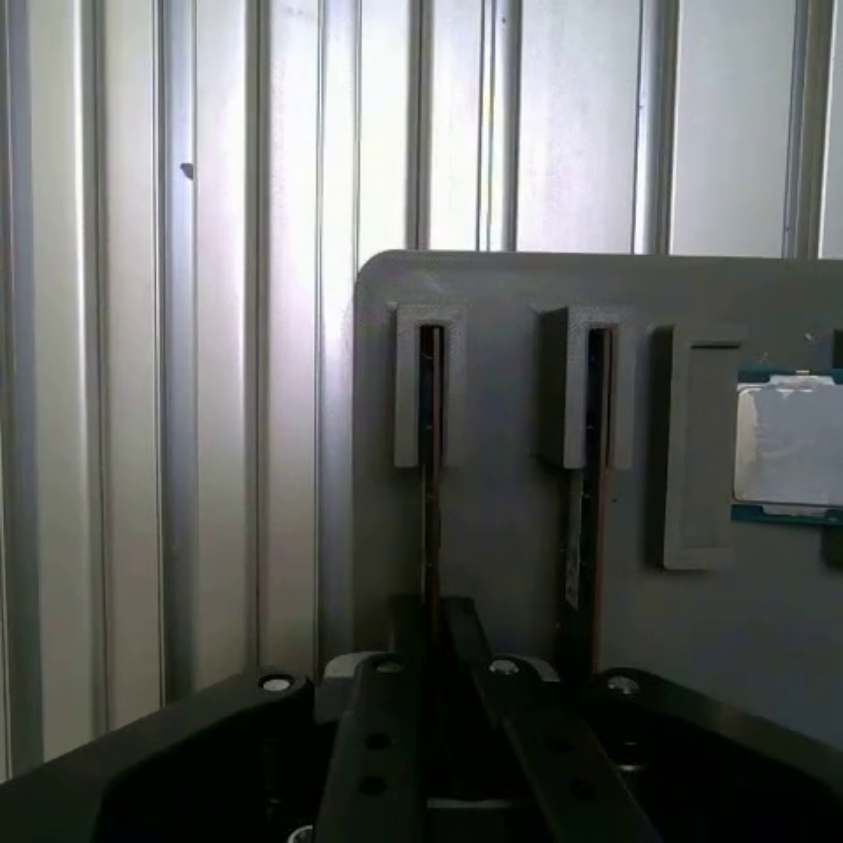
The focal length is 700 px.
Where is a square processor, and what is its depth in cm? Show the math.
Location: (810, 446)
Endpoints: (806, 523), (814, 372)
Span in pixels = √((814 − 806)² + (523 − 372)²) = 151 px
Physical span ≈ 3.6 cm
Depth = focal length × physical span ÷ span in pixels = 700 × 3.6 ÷ 151 = 16.7 cm
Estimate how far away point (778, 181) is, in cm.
17.3
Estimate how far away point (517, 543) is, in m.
0.17
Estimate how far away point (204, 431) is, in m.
0.17
